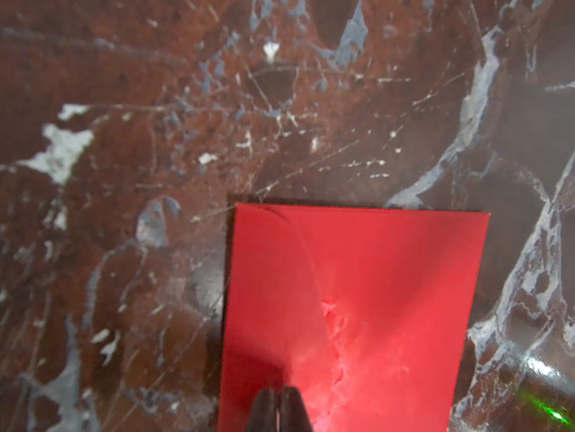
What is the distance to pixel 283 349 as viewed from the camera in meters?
0.10

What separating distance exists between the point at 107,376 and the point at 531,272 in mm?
189

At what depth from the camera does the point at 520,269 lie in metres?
0.16

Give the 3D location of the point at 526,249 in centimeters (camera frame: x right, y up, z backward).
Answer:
(11.5, -1.5, -16.1)

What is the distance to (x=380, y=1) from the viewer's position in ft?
0.31

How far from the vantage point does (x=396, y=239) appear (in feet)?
0.37

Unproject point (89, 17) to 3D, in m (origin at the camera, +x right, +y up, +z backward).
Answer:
(-0.039, 0.036, -0.063)

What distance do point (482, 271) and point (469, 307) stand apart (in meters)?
0.02

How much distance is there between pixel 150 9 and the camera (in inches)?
2.66

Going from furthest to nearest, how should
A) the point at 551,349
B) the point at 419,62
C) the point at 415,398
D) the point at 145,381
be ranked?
the point at 551,349 > the point at 415,398 > the point at 419,62 > the point at 145,381

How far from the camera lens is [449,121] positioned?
11.8 centimetres

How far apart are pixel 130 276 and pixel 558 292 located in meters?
0.22

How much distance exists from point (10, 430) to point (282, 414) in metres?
0.06

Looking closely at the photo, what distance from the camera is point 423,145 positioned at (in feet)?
0.37

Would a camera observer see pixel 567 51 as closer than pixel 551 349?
Yes

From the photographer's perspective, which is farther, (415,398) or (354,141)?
(415,398)

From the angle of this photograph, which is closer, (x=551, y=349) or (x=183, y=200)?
(x=183, y=200)

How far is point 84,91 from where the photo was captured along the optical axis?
0.06m

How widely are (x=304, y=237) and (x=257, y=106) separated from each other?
1.42 inches

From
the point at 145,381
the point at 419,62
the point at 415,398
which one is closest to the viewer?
the point at 145,381

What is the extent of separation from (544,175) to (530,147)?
0.064 ft

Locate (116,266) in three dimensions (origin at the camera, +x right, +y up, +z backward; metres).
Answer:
(-0.039, -0.011, -0.072)

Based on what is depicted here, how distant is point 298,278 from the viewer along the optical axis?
3.74 inches
